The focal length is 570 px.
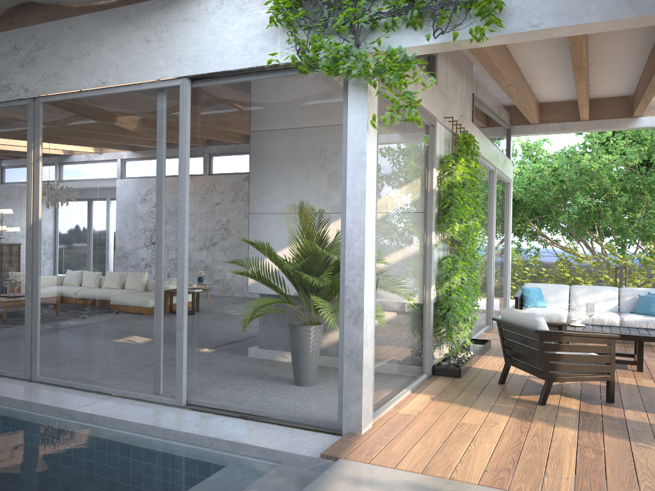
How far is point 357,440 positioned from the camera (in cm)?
390

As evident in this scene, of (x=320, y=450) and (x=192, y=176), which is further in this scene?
(x=192, y=176)

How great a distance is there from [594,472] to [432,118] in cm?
353

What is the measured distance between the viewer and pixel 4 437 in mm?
4102

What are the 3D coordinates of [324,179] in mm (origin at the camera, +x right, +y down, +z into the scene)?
(-22, -492, 4253)

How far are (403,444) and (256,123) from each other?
264 cm

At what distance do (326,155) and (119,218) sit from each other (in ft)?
6.65

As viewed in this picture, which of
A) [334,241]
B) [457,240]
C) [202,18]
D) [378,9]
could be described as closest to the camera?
[378,9]

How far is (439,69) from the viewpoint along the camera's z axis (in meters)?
6.01

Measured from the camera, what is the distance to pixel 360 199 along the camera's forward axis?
4031 millimetres

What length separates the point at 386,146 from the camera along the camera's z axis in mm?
4555

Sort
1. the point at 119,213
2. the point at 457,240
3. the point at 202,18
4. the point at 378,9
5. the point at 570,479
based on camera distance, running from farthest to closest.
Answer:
the point at 457,240, the point at 119,213, the point at 202,18, the point at 378,9, the point at 570,479

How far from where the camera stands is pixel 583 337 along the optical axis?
4887mm

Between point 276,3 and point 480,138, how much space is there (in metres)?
4.61

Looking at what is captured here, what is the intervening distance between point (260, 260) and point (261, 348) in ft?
2.27

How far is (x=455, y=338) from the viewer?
19.5ft

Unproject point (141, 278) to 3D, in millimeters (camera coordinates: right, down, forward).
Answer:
(-1610, 284, 4898)

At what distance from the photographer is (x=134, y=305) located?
16.2 ft

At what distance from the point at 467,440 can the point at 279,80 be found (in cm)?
300

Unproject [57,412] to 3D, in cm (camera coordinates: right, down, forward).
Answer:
(-222, 137, 466)

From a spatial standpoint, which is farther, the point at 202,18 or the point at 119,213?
the point at 119,213

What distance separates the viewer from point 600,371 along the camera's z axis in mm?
4920

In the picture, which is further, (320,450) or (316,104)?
(316,104)
